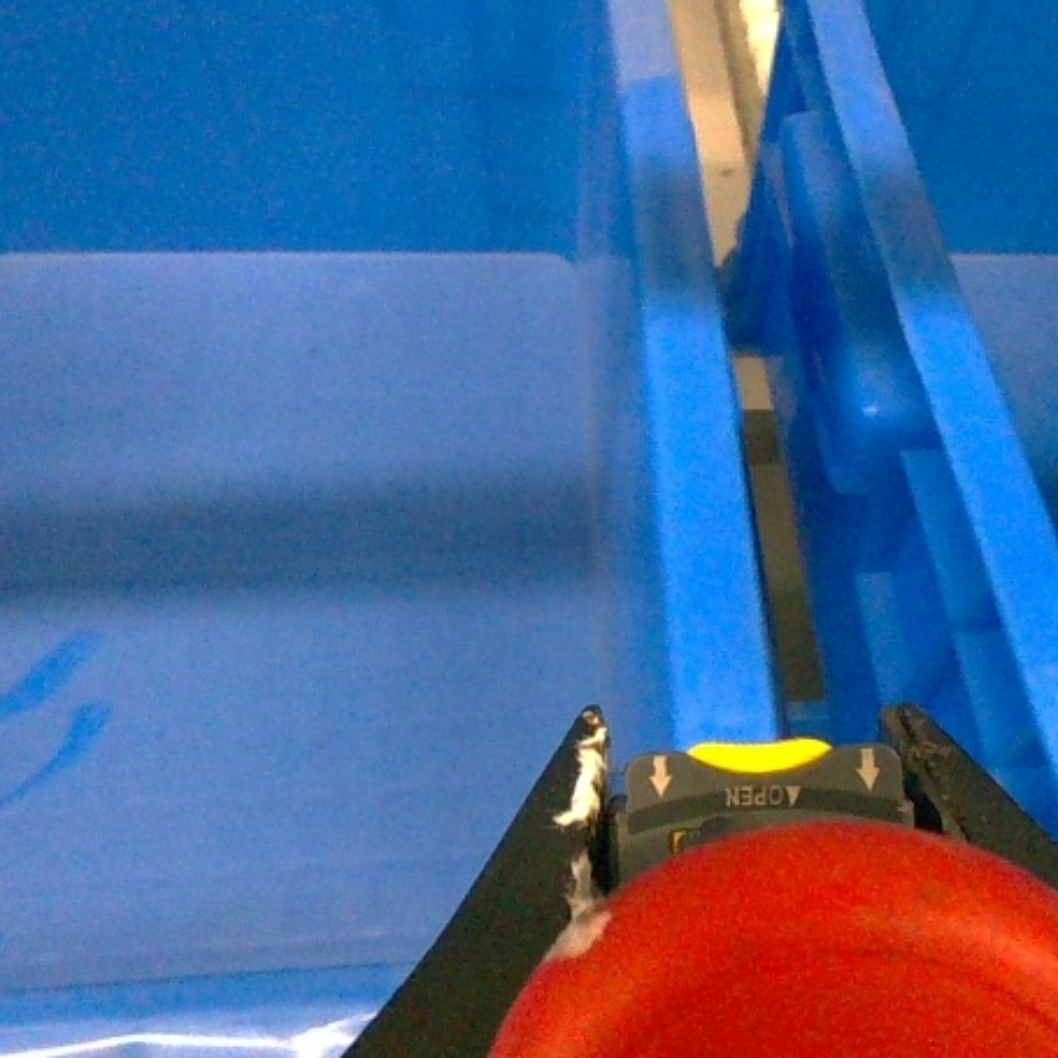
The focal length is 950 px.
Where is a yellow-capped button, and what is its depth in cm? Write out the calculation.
Pixel: (789, 752)
Endpoints: (696, 760), (824, 753)
Span in the image = √((824 - 696)² + (760 - 753)²) = 128 px
Physical span ≈ 1.2 cm
Depth = focal length · physical span / span in the image = 950 · 1.2 / 128 = 8.9 cm
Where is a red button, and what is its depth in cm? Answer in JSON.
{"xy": [828, 942], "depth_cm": 6.0}
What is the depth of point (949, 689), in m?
0.170
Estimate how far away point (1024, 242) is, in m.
0.424
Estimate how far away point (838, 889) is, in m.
0.062
